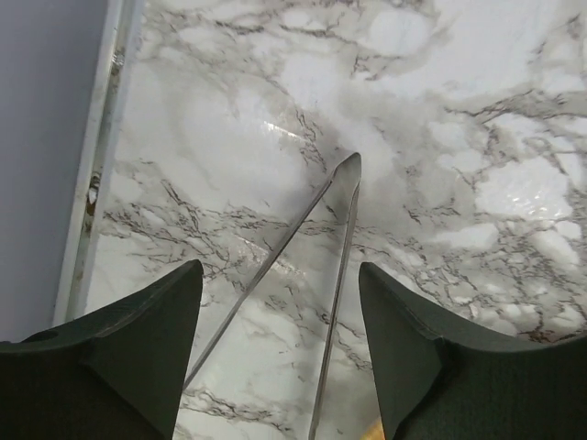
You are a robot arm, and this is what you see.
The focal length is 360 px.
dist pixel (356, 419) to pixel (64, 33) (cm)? 33.9 cm
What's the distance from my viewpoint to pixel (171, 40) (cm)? 22.8 cm
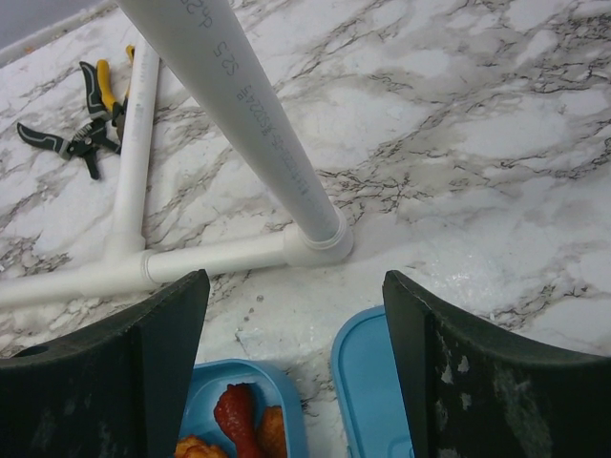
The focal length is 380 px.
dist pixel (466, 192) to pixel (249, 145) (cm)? 20.0 cm
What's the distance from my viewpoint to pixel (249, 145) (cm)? 14.1 cm
